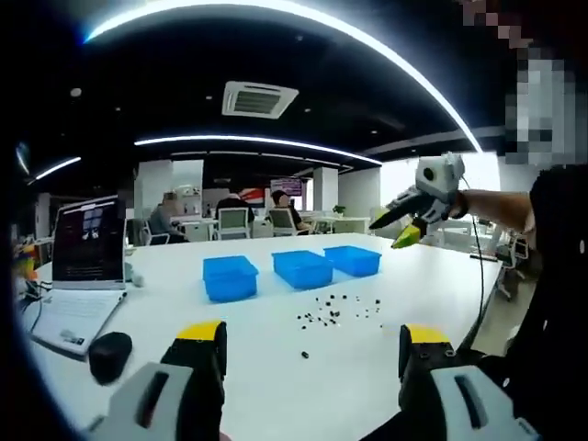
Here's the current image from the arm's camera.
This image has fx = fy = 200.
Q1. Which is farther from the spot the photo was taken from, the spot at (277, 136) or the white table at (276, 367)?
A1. The spot at (277, 136)

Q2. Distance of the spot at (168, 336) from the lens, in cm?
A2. 21.1cm

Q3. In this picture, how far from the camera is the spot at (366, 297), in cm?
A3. 39.3cm

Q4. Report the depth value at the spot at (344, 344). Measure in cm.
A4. 24.1cm

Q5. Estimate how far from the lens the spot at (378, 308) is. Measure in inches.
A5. 13.4in

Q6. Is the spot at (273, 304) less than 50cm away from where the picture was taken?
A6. Yep

